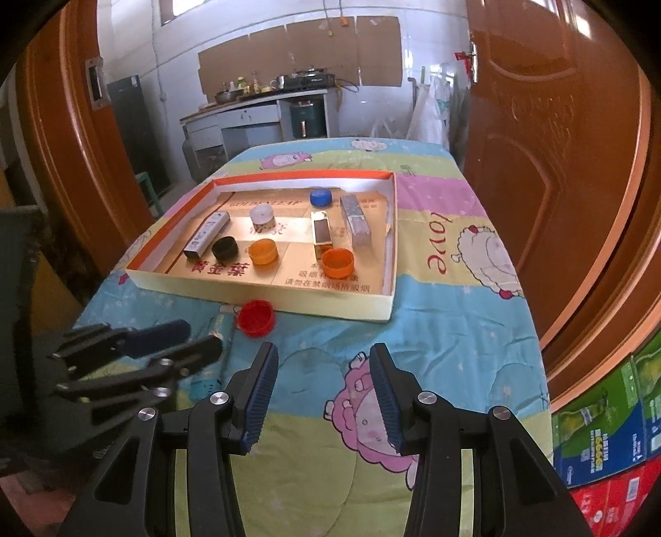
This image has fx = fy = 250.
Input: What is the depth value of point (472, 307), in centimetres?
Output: The depth is 19.5 centimetres.
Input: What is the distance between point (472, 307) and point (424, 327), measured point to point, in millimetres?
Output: 52 millimetres or so.
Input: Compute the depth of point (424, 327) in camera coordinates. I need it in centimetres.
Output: It's roughly 18.7 centimetres from the lens.
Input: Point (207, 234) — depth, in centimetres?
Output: That's 28.7 centimetres.
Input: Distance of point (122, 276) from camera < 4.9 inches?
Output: no
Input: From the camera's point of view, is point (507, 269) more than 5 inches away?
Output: yes
